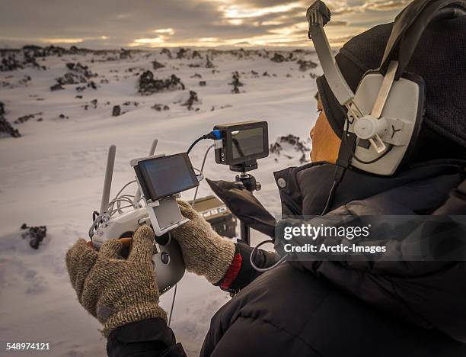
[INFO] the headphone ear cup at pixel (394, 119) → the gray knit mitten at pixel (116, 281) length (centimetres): 43.3
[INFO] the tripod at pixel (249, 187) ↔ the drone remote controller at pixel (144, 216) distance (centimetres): 26.3
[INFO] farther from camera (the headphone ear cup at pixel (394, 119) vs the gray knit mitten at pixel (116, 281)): gray knit mitten
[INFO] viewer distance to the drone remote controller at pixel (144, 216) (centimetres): 81.5
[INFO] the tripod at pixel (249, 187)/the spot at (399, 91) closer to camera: spot at (399, 91)
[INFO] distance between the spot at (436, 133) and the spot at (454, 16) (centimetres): 13.7
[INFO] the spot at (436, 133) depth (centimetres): 56.4
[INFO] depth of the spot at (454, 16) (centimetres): 57.0
